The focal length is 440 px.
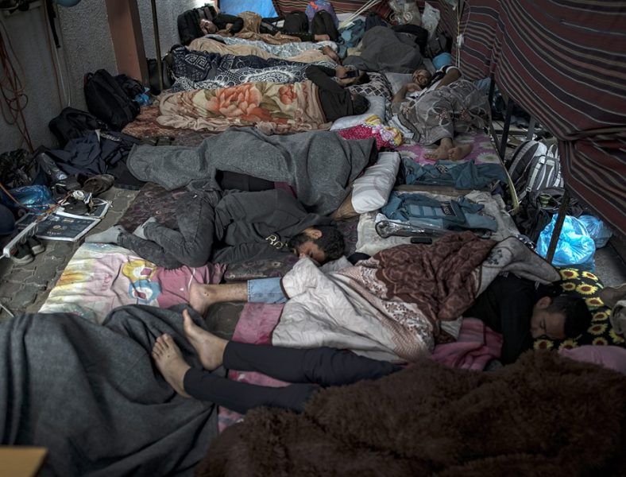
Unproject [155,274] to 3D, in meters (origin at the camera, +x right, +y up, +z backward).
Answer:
(-0.82, -0.19, -2.29)

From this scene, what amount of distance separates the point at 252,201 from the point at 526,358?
5.27 ft

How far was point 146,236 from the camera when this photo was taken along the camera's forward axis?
2.43m

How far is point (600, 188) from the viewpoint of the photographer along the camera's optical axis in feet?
5.56

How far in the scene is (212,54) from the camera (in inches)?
202

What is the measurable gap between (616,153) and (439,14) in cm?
578

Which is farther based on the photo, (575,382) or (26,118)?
(26,118)

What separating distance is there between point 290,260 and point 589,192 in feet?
4.60

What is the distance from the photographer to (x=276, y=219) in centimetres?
246

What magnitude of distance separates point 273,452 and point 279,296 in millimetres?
937

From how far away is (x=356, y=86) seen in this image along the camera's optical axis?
4672mm

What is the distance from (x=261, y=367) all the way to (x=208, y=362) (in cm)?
25

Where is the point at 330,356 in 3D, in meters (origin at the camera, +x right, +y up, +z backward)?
(0.06, -0.44, -1.62)

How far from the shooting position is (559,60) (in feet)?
7.12

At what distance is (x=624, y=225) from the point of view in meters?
1.53

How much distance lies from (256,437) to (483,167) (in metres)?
2.64

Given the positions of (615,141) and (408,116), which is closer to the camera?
(615,141)

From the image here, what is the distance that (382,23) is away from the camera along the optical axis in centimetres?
666

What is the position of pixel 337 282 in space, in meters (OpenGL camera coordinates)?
(0.11, -0.20, -2.02)

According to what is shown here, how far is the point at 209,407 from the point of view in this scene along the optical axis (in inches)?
63.2

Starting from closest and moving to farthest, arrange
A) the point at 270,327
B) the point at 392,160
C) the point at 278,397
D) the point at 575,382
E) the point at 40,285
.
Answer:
the point at 575,382
the point at 278,397
the point at 270,327
the point at 40,285
the point at 392,160

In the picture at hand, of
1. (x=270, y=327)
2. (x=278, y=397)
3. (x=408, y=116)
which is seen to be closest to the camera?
(x=278, y=397)

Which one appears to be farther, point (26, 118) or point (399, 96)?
point (399, 96)
